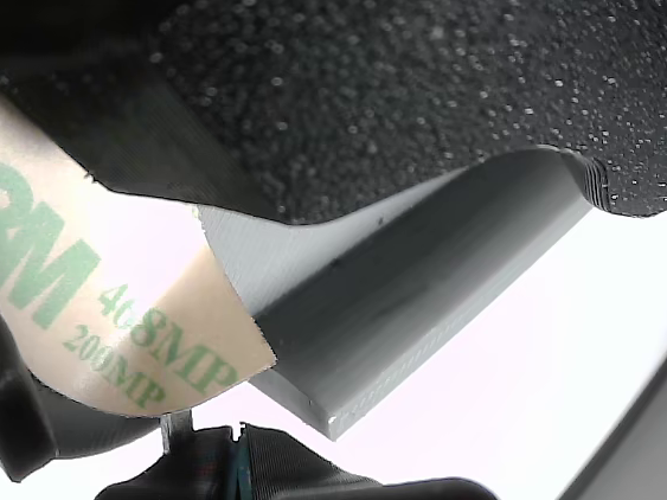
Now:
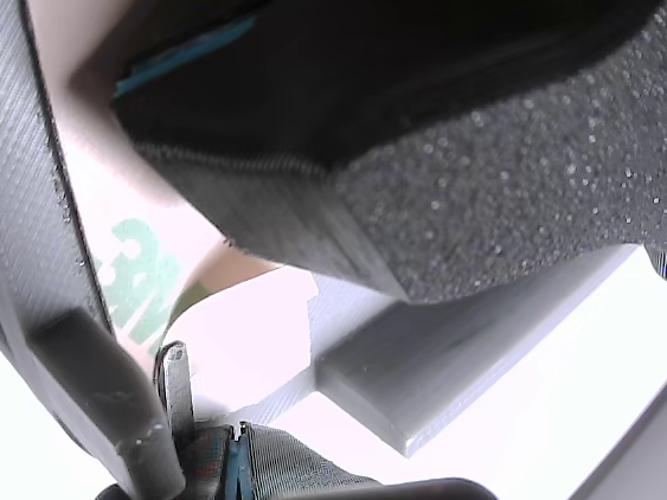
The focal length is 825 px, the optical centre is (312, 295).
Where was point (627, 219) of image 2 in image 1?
[527, 109]
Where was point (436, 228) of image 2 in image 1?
[287, 114]
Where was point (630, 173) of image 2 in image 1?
[517, 41]
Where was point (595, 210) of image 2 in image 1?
[483, 94]
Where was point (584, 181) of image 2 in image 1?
[459, 51]
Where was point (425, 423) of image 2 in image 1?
[350, 398]
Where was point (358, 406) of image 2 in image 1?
[276, 384]
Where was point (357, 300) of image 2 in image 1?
[270, 269]
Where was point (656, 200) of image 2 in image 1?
[560, 84]
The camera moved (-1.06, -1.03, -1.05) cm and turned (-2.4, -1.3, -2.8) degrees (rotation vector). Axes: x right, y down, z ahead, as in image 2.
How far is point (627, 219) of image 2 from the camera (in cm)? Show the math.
In image 1: (527, 109)
Lens distortion: too large to triangulate
Depth ≈ 7.6 cm
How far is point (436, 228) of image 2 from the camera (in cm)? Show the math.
In image 1: (287, 114)
Lens distortion: small
Without the rotation = (287, 114) rotated by (2.4, 1.3, 2.8) degrees = (315, 77)
Disparity in y = 77 - 228 = -151 px
Pixels from centre = 77 - 295 = -218 px
Depth = (focal length * move down - pixels from centre * move ahead) / disparity = (825 * (-1.03) - (-218) * (-1.05)) / (-151) = (-849.75 - 228.9) / (-151) = -1078.65 / (-151) = 7.1 cm
